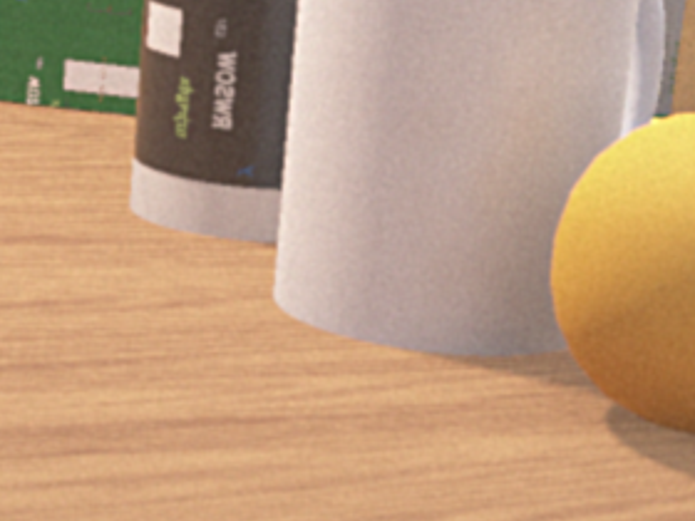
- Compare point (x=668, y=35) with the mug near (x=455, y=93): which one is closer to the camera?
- The mug near (x=455, y=93).
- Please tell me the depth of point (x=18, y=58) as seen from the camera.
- 31.1 in.
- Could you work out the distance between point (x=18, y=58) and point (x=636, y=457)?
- 15.1 in.
